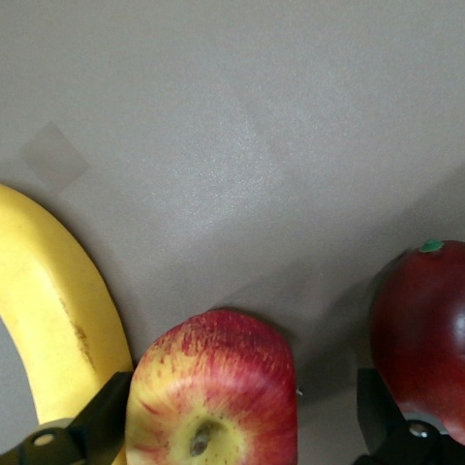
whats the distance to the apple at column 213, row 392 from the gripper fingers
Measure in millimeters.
36 mm.
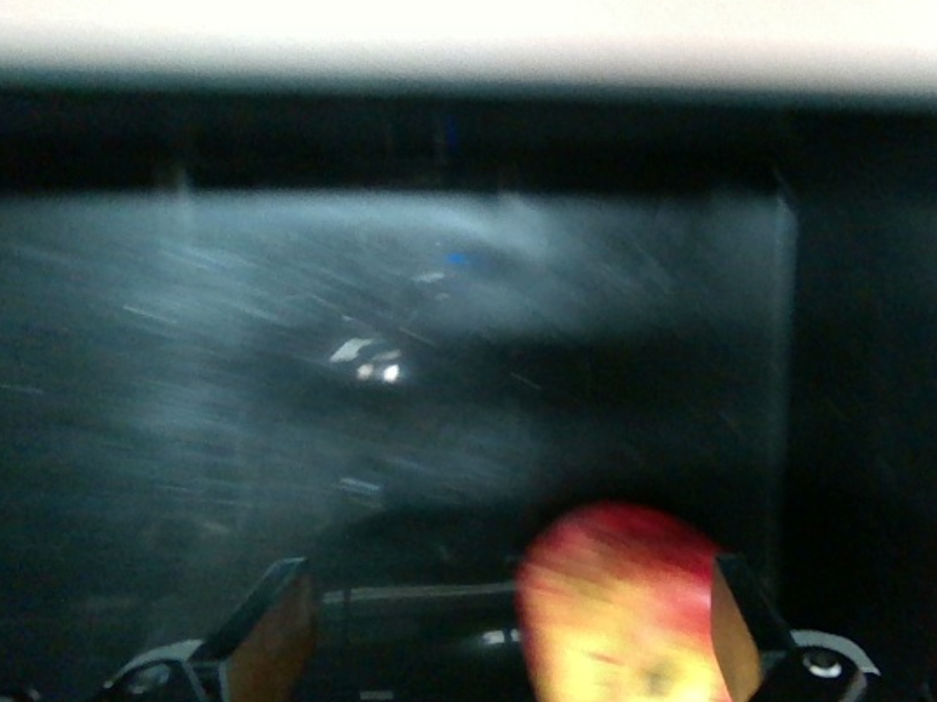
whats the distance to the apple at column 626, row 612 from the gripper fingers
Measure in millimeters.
38 mm.
